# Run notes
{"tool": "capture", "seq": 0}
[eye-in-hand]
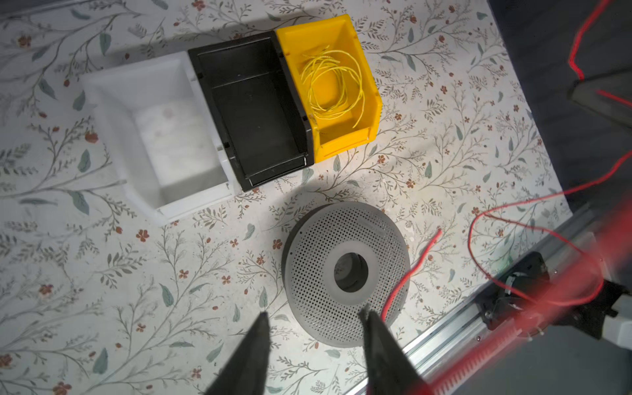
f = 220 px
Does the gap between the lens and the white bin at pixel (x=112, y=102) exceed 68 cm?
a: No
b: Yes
a
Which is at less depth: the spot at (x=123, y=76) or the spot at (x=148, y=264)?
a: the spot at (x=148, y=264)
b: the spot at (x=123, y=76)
b
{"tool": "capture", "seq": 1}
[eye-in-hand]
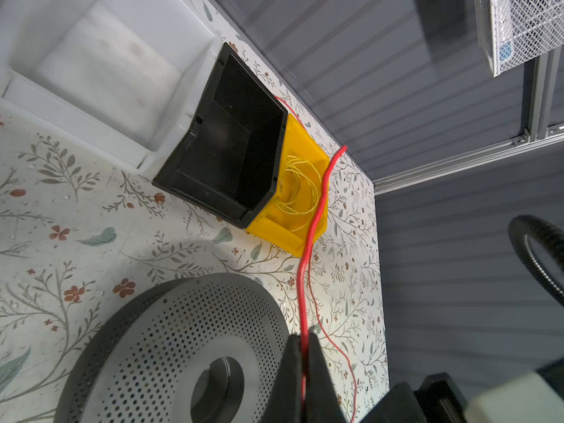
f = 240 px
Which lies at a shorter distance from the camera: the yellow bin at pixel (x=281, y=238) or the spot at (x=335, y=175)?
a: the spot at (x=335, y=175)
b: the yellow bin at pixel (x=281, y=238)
b
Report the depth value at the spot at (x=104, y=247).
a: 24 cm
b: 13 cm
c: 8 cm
a
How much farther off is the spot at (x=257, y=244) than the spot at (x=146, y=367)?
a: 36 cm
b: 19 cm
b
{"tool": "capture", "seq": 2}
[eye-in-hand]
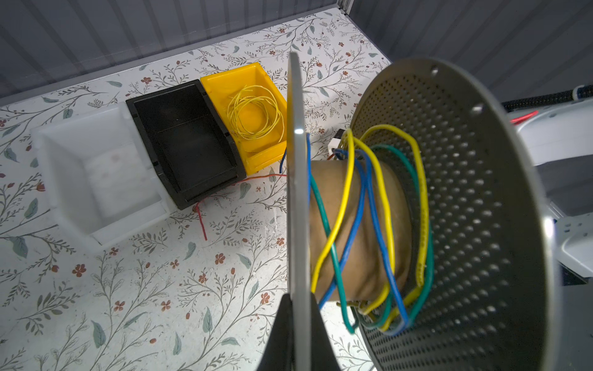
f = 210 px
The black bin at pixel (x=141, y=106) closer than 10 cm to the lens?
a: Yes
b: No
b
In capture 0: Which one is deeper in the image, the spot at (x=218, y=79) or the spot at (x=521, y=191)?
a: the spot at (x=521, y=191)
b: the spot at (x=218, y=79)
a
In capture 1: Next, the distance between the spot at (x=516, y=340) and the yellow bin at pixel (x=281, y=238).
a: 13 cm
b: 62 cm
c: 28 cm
b
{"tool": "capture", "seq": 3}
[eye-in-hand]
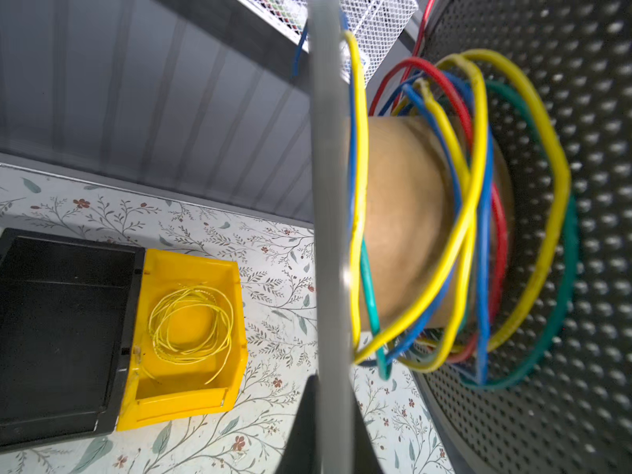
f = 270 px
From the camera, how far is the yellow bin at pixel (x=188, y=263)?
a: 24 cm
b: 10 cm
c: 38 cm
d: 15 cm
c
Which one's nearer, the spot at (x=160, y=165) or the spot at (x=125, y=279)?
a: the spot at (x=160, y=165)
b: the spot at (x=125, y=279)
b
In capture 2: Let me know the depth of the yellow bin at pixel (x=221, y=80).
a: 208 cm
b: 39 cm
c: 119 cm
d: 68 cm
b
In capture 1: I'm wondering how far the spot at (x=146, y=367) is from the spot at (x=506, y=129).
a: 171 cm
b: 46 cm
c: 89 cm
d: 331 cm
c
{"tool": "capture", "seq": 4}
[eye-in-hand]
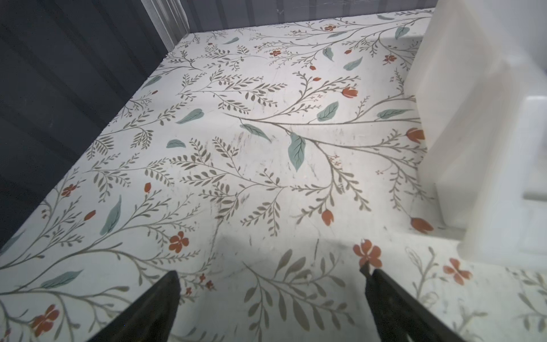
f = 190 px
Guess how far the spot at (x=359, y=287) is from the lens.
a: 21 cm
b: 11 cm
b
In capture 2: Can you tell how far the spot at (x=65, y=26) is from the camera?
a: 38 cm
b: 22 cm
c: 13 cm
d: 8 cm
a
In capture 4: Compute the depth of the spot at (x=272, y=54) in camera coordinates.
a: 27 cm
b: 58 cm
a
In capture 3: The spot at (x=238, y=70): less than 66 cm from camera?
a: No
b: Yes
b
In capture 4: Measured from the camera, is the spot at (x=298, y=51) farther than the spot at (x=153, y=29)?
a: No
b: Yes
a
